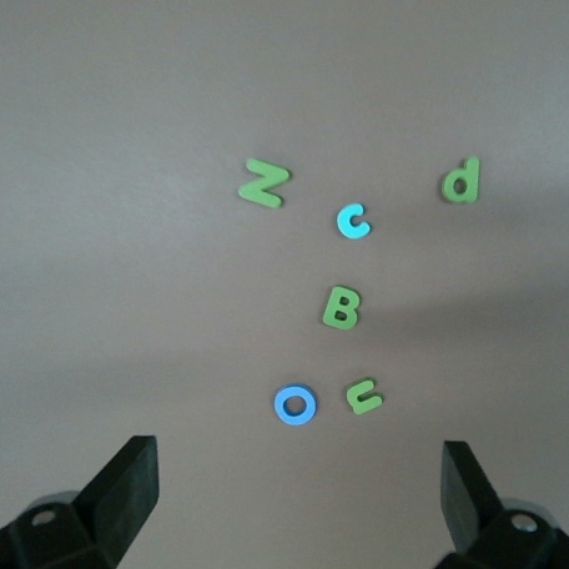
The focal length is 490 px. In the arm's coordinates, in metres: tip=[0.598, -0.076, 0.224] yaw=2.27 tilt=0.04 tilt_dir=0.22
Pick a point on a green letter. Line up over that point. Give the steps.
Green letter: pixel (345, 301)
Going straight down, the gripper lands at: (322, 327)
Offset right in the image: about 0.017 m
Offset up in the image: about 0.021 m
Image right, in the arm's axes = (cos(yaw), sin(yaw)) = (cos(2.27), sin(2.27)) = (-0.644, 0.765)
Image up, in the arm's axes = (-sin(yaw), cos(yaw)) = (-0.765, -0.644)
Move = offset right * image right + offset up * image up = 0.017 * (-0.644, 0.765) + 0.021 * (-0.765, -0.644) = (-0.027, -0.001) m
New position = tip + move = (0.598, -0.076) + (-0.027, -0.001) = (0.571, -0.077) m
Length of the move = sqrt((-0.027)^2 + (-0.001)^2) = 0.027 m
Lined up before moving (within 0.02 m)? 0.027 >= 0.02, so no
